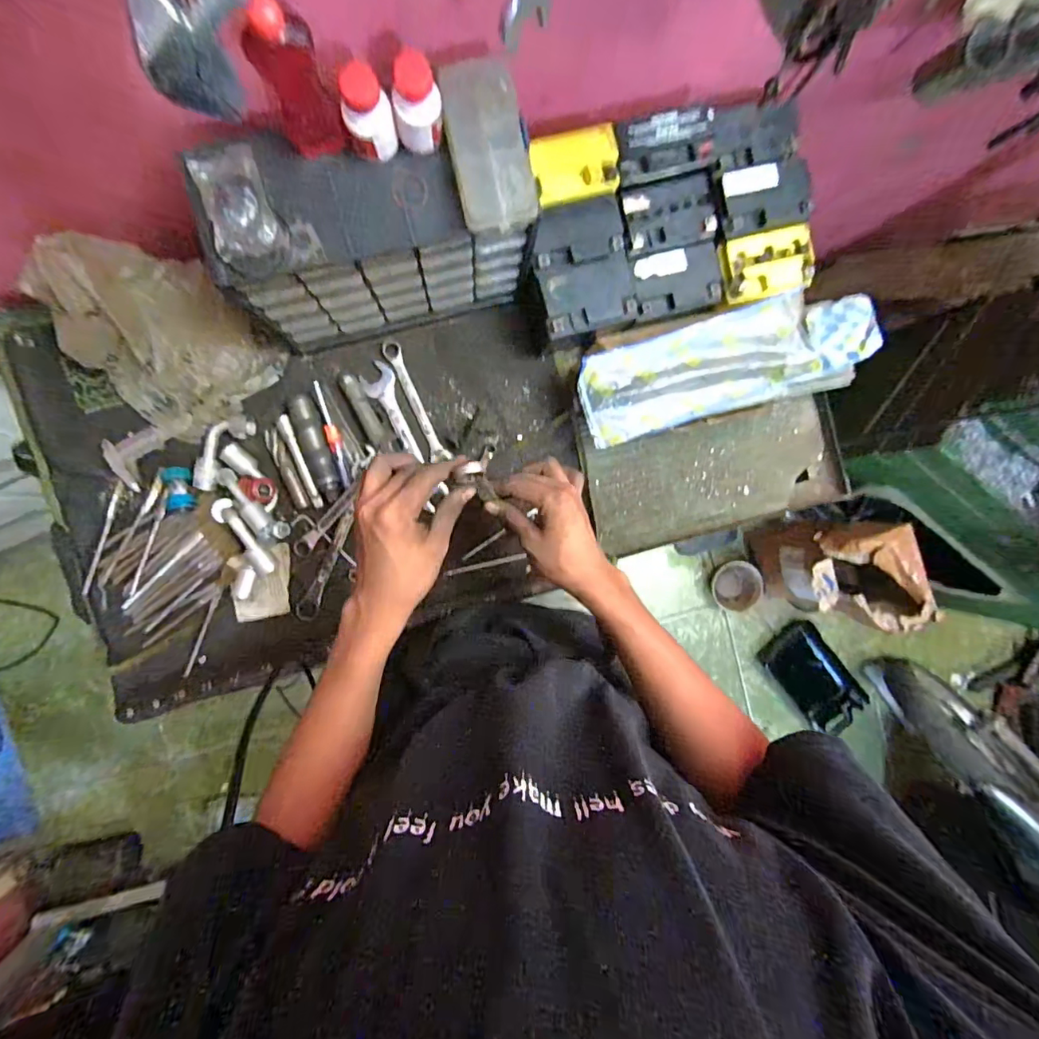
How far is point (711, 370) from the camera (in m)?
0.596
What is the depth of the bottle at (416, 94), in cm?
42.4
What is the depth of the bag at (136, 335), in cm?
57.9
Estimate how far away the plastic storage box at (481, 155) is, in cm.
45.1
